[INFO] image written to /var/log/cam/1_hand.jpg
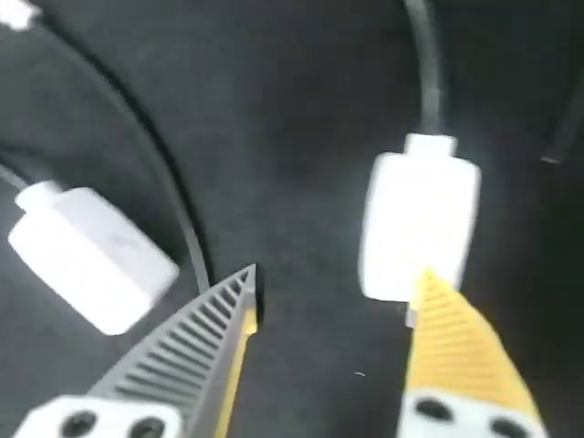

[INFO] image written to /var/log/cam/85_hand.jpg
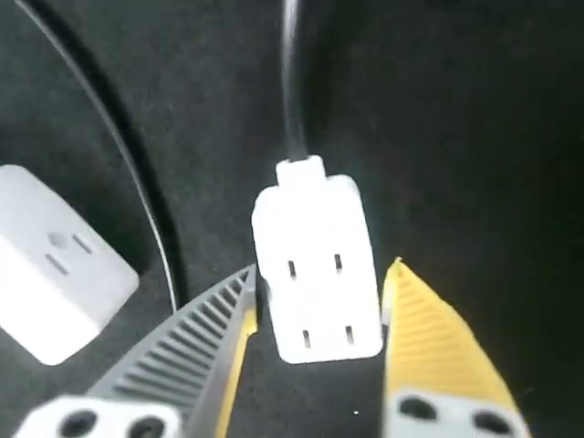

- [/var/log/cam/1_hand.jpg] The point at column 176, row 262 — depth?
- I'd estimate 15.9 centimeters.
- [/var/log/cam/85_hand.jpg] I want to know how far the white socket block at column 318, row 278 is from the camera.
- The camera is 10.3 centimeters from the white socket block at column 318, row 278.
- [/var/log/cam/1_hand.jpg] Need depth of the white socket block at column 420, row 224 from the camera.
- 12.6 centimeters or so.
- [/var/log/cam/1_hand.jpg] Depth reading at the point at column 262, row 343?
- The depth is 17.0 centimeters.
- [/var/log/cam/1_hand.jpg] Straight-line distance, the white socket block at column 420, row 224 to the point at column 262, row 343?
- The distance is about 8.3 centimeters.
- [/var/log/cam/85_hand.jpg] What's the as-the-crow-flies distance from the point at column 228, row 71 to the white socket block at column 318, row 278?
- Around 5.7 centimeters, point to point.
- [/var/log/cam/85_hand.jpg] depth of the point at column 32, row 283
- It's about 9.8 centimeters away.
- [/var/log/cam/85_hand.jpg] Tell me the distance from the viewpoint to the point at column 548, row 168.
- It's about 11.4 centimeters away.
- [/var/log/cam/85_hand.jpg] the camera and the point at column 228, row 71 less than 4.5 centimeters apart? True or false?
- False.
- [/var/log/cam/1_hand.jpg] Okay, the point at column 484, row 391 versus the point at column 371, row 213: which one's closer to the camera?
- Looks like the point at column 484, row 391.
